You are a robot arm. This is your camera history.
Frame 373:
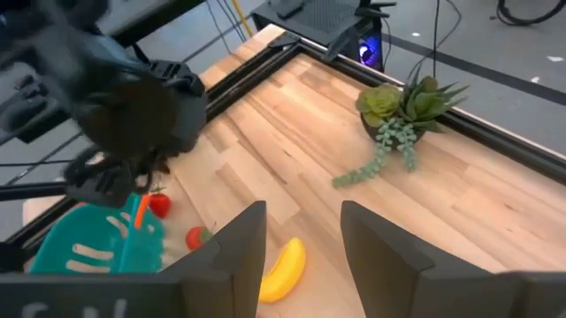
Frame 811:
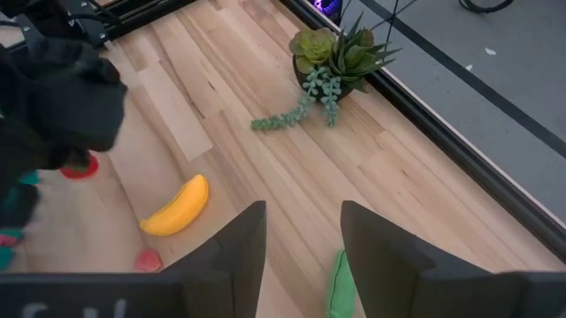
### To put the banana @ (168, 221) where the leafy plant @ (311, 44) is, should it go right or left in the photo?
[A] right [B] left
[A] right

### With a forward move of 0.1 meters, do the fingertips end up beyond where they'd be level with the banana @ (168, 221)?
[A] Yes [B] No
[B] No

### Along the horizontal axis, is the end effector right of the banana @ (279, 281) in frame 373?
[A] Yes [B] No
[A] Yes

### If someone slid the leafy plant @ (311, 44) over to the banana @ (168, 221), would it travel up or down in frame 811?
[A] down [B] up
[A] down

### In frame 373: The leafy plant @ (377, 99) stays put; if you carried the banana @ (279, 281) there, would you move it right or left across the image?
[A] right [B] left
[A] right

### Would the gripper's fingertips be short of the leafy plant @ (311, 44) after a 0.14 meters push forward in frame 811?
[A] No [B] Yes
[B] Yes

